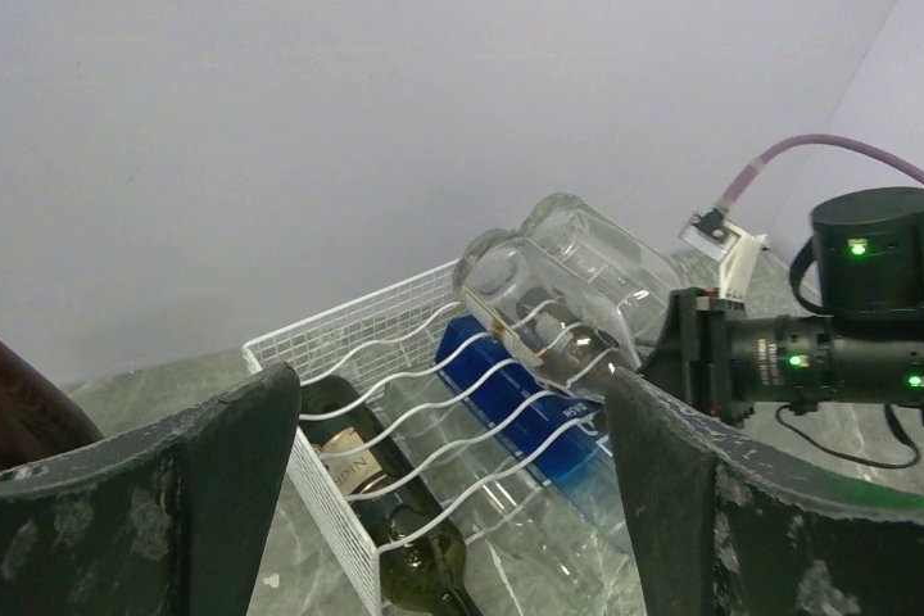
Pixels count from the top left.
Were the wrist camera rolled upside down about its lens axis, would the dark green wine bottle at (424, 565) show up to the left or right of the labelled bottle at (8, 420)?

left

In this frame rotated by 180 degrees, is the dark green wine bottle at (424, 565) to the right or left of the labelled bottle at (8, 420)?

left

